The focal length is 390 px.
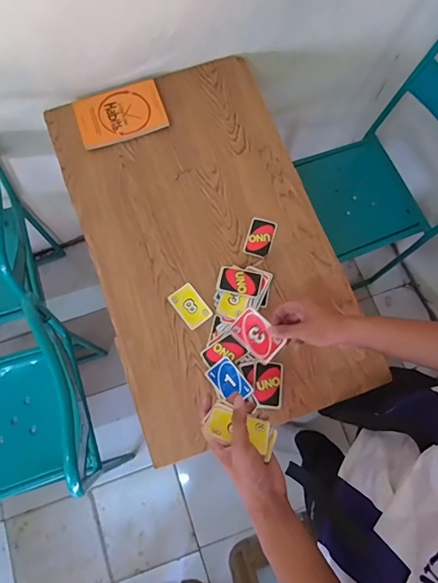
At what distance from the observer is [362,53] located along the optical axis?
1.086 m

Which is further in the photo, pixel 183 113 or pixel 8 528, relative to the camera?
pixel 8 528

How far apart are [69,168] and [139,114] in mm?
198

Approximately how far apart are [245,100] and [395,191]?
1.622ft

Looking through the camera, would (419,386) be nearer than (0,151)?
Yes

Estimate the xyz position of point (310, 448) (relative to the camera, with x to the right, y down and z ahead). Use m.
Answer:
(0.293, 0.505, 1.247)

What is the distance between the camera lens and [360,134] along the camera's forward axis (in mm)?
1332

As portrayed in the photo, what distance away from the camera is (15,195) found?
1101mm

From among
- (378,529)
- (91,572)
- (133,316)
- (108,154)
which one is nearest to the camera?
(378,529)

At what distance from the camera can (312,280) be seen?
0.782 meters

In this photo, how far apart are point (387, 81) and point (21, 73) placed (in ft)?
3.269

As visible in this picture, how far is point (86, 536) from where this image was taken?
124.1 centimetres

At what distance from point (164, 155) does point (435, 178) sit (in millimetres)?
834

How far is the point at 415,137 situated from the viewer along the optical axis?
4.038ft

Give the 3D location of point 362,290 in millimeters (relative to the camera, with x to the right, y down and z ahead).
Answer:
(532, -3, 1435)

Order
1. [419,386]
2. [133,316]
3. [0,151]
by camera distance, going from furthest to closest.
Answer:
1. [0,151]
2. [133,316]
3. [419,386]

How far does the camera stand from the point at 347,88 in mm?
1189

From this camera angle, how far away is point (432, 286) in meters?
1.316

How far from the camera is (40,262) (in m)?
1.489

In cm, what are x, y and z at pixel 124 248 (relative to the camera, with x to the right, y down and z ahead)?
(-19.5, -8.9, 80.2)

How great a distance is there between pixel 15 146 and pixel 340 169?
2.830ft

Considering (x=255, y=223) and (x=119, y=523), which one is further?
(x=119, y=523)

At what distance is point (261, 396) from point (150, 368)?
216 millimetres
